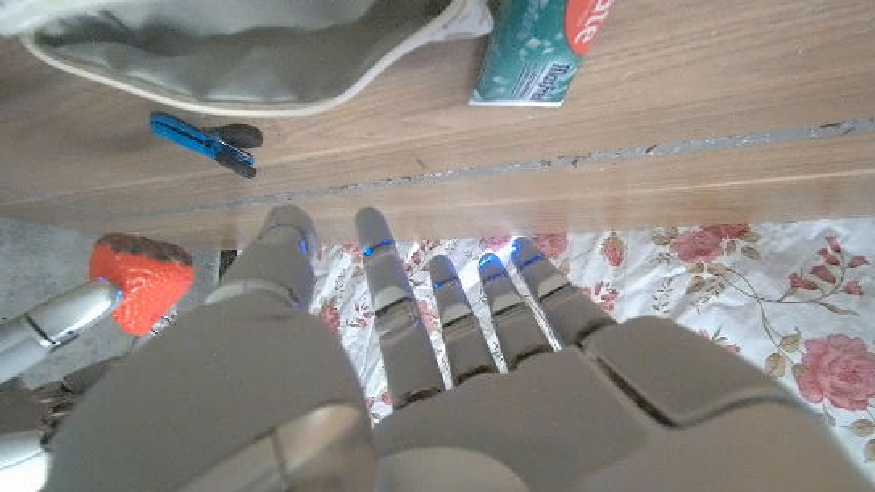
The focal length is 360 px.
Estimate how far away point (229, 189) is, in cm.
41.6
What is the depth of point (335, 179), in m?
0.376
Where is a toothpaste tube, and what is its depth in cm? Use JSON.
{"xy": [550, 21], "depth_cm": 13.3}
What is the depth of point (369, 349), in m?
0.683
